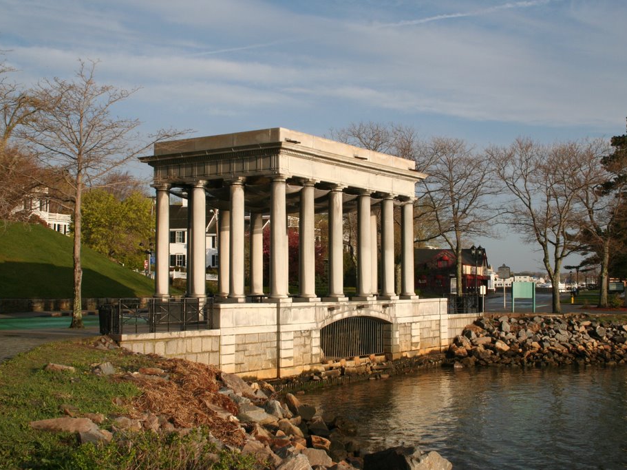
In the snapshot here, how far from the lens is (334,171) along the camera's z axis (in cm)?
3289

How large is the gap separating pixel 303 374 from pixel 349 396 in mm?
2338

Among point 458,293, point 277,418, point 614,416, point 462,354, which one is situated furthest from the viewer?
point 458,293

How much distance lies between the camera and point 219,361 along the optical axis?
26014 millimetres

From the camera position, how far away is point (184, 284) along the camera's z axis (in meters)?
71.5

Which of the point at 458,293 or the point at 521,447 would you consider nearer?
the point at 521,447

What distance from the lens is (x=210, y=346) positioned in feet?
84.3

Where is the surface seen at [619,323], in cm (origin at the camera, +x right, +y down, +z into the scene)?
(1841, 535, 4413)

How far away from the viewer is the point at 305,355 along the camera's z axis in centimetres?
3015

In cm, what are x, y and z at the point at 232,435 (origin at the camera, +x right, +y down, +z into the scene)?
(-171, 427, 1574)

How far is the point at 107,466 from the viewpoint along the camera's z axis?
34.3ft

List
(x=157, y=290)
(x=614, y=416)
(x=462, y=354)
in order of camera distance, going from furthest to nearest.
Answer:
(x=462, y=354) > (x=157, y=290) > (x=614, y=416)

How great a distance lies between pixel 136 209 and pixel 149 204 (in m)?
2.07

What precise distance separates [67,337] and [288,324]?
8718 mm

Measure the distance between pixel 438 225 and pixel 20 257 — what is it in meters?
28.6

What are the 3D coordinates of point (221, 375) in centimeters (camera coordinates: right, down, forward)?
(-275, 422, 2219)

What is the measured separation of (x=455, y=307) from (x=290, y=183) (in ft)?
51.5

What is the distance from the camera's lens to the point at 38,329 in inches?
1129

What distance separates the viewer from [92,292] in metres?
48.1

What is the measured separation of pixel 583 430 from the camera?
923 inches

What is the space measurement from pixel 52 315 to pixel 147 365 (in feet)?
66.7

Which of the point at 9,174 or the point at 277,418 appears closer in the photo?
the point at 277,418
